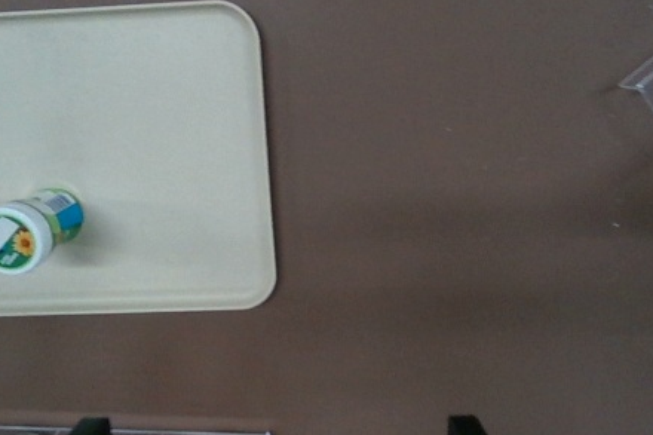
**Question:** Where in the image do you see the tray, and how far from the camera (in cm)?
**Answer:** (150, 118), 49.6 cm

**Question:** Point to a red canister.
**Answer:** I can't answer that: there isn't a red canister in the photo.

